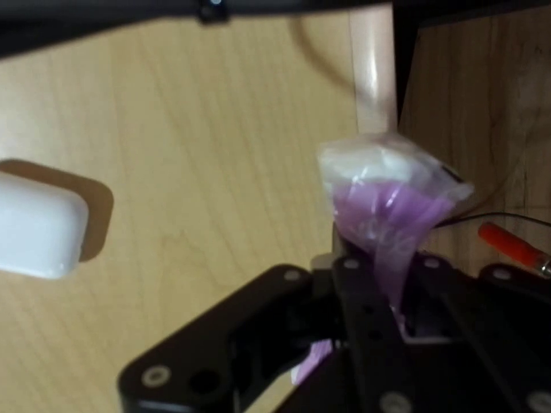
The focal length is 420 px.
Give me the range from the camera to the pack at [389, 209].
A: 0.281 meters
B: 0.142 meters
B: 0.142 meters
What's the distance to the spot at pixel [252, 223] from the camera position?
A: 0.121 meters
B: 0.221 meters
B: 0.221 meters
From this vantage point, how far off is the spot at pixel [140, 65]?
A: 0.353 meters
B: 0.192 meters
B: 0.192 meters
